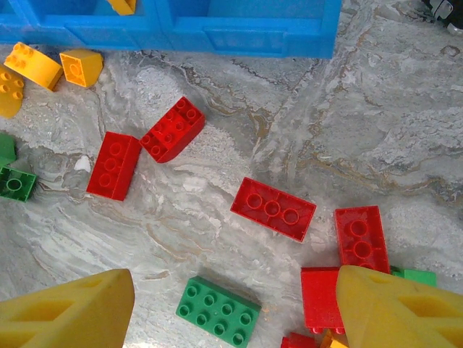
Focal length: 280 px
### I want to add a text label beside the orange-yellow brick located at (26, 61) on its side facing the gripper. Should it go to the right or left of the orange-yellow brick located at (26, 61)?
Right

### Would the camera flash's light be stronger by the time it reached the smaller green brick located at (423, 277) than at the orange-yellow brick located at (26, 61)?
Yes

### Which of the orange-yellow brick located at (26, 61) or the smaller green brick located at (423, 277) would a ball rolled straight from the camera at constant speed take longer to hit, if aimed at each in turn?
The orange-yellow brick

### From the middle of the image, which direction, left or right, should a sideways sweep go so that it meets the smaller green brick located at (423, 277) on its way to the border?
Right

### To have a horizontal scan of the image reach the smaller green brick located at (423, 277) only after the orange-yellow brick located at (26, 61), should it begin at the left or right edge?
Left

